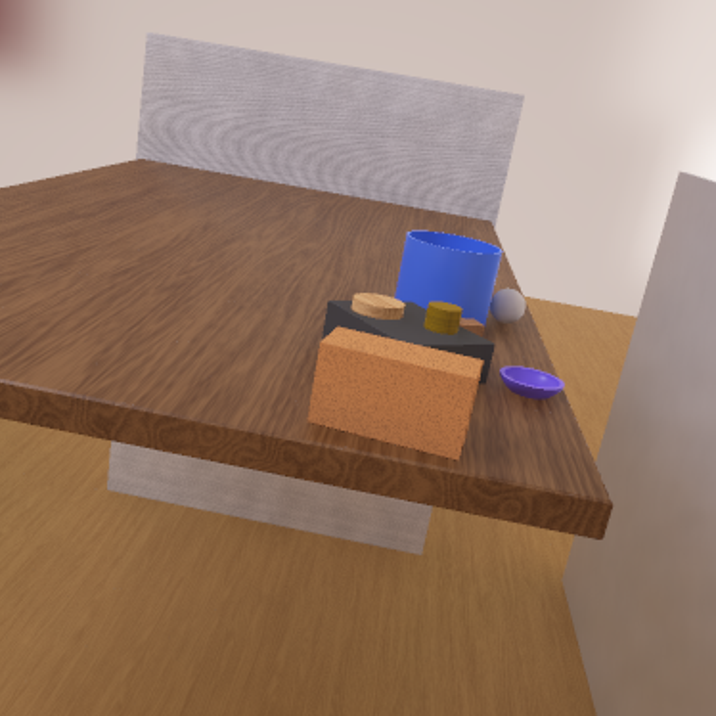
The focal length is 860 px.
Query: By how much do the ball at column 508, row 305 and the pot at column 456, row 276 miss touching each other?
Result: 0.7 centimetres
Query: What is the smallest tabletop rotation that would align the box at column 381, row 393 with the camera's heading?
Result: 80°
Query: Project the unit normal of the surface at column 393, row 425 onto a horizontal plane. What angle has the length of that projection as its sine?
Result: 90°
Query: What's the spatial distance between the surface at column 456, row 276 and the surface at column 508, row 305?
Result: 9.5 centimetres
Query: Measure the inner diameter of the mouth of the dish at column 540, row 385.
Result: 4.9 centimetres
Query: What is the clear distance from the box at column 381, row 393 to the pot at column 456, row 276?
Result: 29.8 centimetres
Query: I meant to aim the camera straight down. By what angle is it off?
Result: 73°
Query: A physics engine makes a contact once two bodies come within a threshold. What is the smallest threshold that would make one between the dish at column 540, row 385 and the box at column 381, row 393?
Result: 12.6 centimetres
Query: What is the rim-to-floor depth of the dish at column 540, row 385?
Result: 1.0 centimetres
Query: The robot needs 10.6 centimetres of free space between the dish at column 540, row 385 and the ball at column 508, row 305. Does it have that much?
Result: yes
